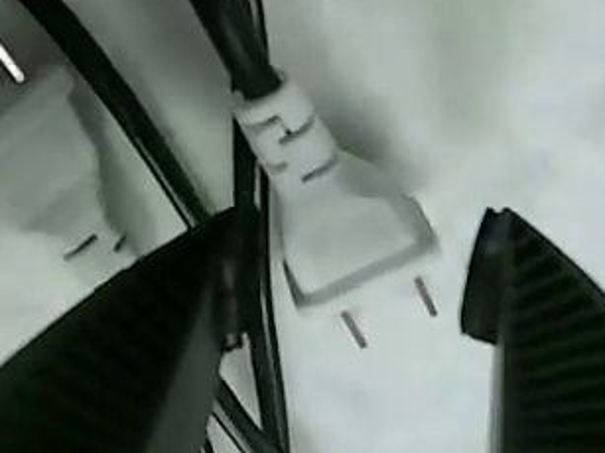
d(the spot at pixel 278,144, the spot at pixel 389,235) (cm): 2.3
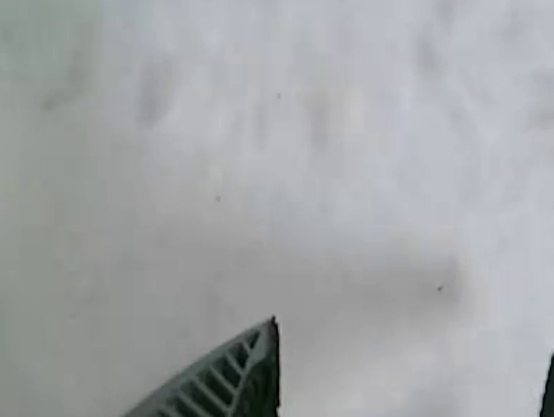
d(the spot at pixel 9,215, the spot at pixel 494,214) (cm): 11.1
